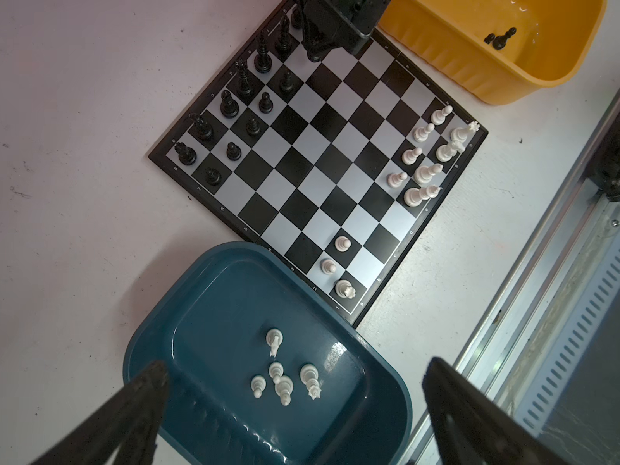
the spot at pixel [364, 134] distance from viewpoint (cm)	30.4
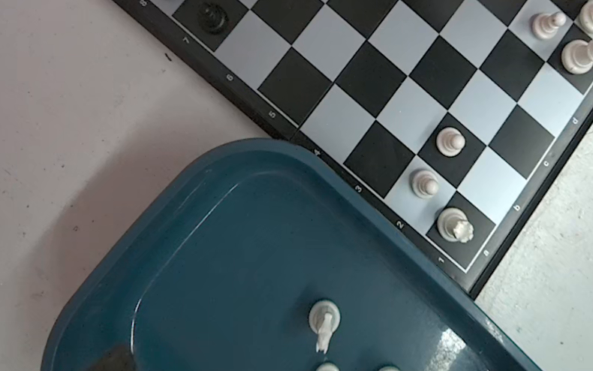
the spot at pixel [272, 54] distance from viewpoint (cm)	29.7
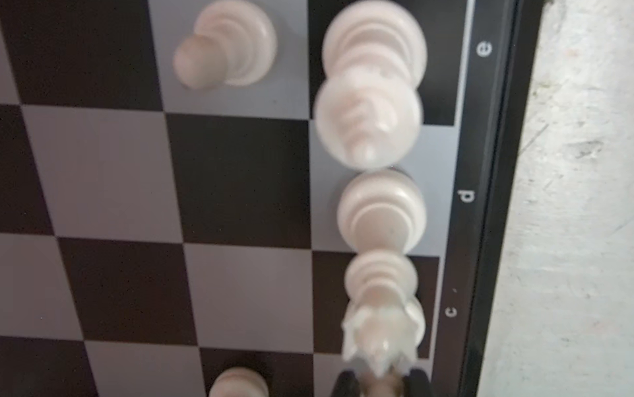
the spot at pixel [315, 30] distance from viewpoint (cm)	8.8
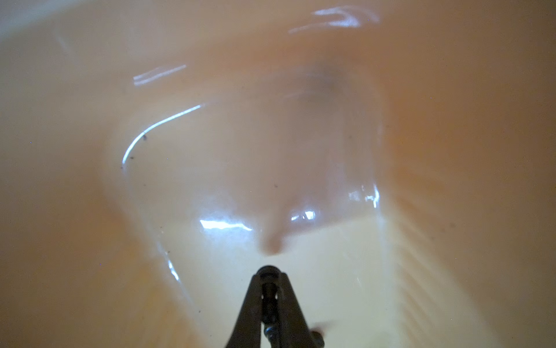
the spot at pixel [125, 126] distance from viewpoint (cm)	9.5
